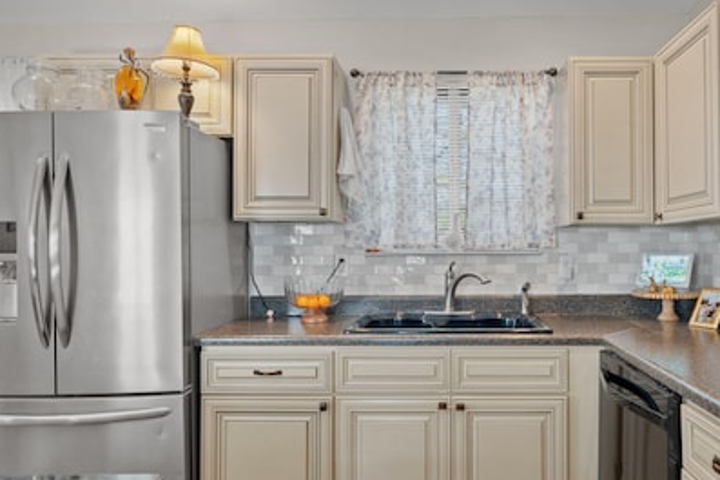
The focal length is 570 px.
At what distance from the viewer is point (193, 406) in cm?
247

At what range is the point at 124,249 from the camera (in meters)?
2.39

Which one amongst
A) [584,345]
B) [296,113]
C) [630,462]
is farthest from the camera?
[296,113]

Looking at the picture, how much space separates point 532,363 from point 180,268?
4.81 feet

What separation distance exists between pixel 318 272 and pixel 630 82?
1.83 meters

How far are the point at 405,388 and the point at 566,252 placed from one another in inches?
46.9

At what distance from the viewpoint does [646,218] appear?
8.38 ft

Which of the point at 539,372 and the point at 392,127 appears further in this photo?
the point at 392,127

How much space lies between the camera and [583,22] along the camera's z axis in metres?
2.90

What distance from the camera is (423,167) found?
300 centimetres

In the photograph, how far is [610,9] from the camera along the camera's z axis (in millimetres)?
2842

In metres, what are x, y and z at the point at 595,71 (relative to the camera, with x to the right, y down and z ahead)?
(1.13, -0.81, 2.61)

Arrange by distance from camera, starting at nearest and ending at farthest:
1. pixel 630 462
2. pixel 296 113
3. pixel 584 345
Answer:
pixel 630 462
pixel 584 345
pixel 296 113

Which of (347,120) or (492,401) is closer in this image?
(492,401)

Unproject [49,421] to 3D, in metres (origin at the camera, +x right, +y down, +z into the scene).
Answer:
(-1.18, 0.70, 2.41)

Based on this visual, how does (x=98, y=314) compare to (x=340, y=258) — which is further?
(x=340, y=258)

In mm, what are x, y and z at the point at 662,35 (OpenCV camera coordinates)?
(1596, -1083, 2838)

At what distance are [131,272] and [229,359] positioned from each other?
1.69ft

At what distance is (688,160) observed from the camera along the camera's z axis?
2.16 m

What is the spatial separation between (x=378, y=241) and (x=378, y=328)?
58 cm

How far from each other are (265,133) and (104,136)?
69 centimetres

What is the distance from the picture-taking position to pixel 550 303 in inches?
114

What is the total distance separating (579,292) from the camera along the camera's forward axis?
2902mm
